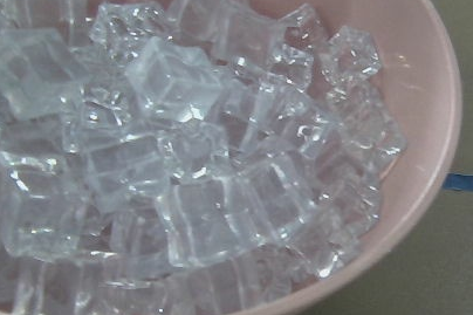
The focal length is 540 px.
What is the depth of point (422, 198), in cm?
15.5
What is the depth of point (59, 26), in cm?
20.3
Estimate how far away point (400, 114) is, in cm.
20.9
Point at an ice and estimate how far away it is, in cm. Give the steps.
Position in the image: (31, 66)
Endpoints: (3, 30), (65, 112)
Size in pixels = √((65 - 3)² + (112 - 30)²) = 103 px
Physical size ≈ 3.6 cm
Depth = focal length · physical size / size in pixels = 540 · 3.6 / 103 = 18.9 cm
